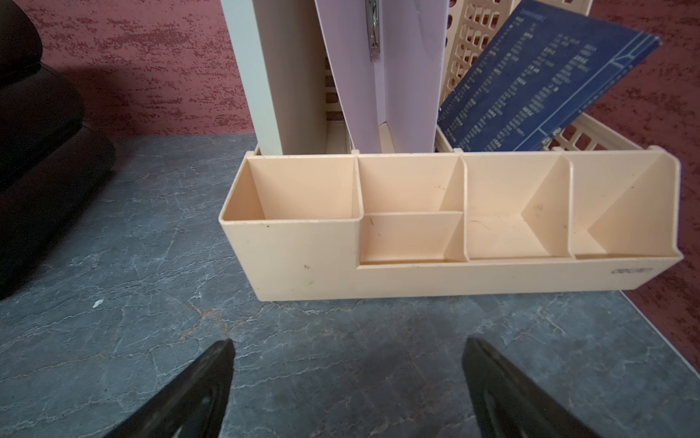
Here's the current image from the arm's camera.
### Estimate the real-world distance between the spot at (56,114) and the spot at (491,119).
43.0 cm

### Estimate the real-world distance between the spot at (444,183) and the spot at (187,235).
25.6 cm

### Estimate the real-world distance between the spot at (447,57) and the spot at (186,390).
44.6 cm

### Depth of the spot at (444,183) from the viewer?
19.6 cm

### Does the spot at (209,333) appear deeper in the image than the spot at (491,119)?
No

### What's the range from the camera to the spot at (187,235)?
25.7 cm

